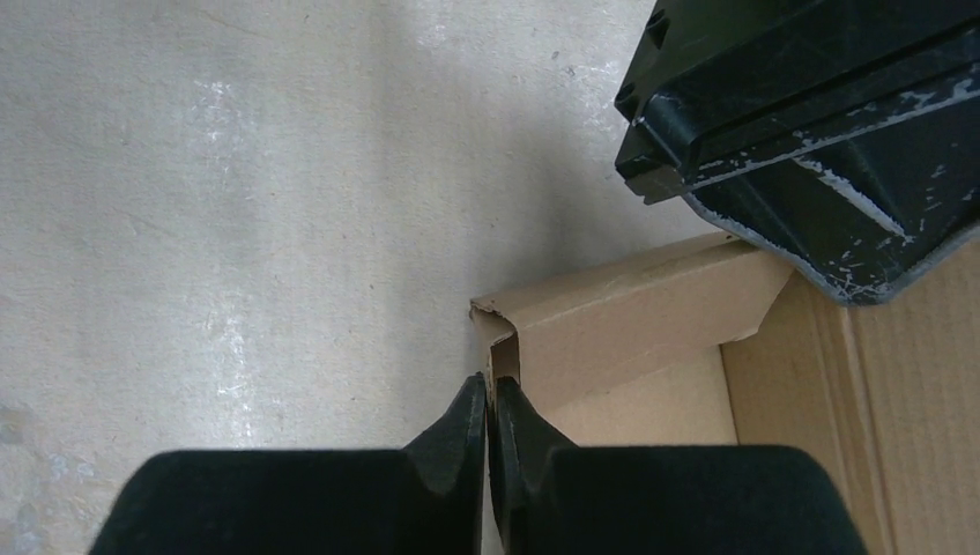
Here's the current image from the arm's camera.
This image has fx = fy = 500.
Q1. How far forward of the tool tip is the paper box at pixel x=647, y=324, along the tool axis?
A1. 0.4 inches

Q2. For alignment with the paper box at pixel x=647, y=324, what lateral step should the arm take?
[1] right by 1.8 inches [2] left by 1.8 inches
A2. [1]

